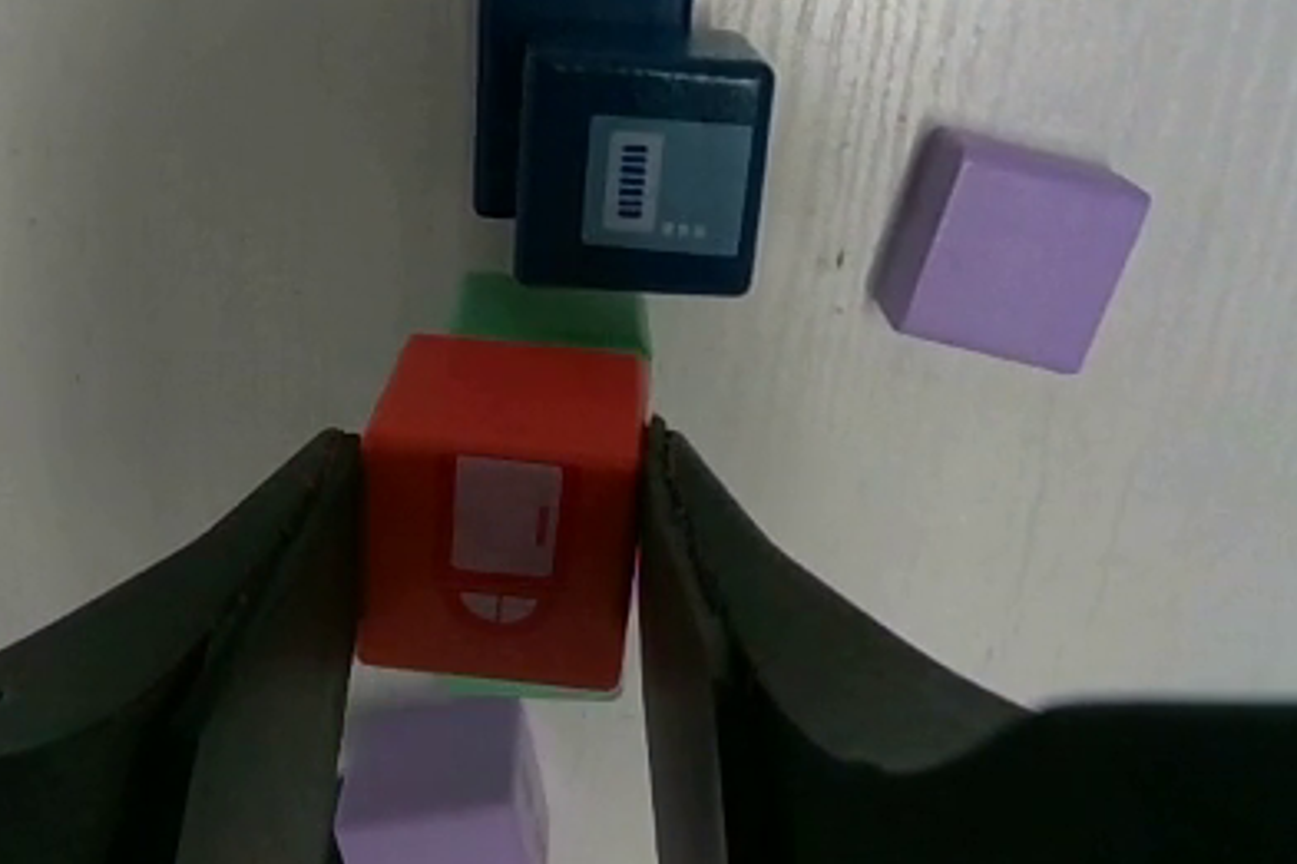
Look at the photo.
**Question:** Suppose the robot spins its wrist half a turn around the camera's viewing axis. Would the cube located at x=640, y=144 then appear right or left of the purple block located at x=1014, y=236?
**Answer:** Right.

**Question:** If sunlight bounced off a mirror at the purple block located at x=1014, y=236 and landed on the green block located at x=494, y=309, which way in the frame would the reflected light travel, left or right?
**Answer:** Left.

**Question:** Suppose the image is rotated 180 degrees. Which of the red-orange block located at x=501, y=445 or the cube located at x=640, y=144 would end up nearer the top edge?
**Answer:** The red-orange block.

